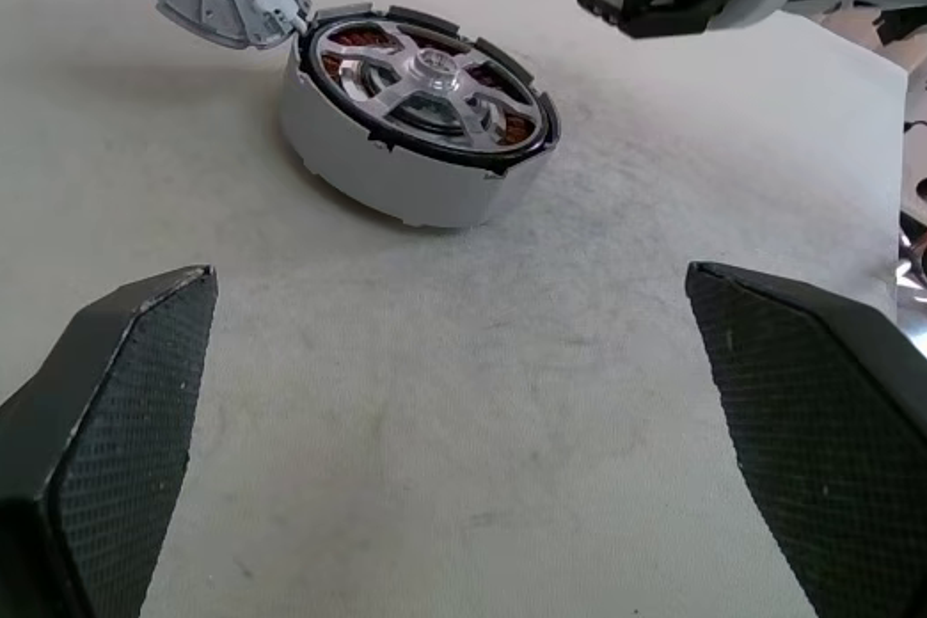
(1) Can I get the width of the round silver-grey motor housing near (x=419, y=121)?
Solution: 8.5 cm
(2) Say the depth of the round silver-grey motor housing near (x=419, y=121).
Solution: 20.5 cm
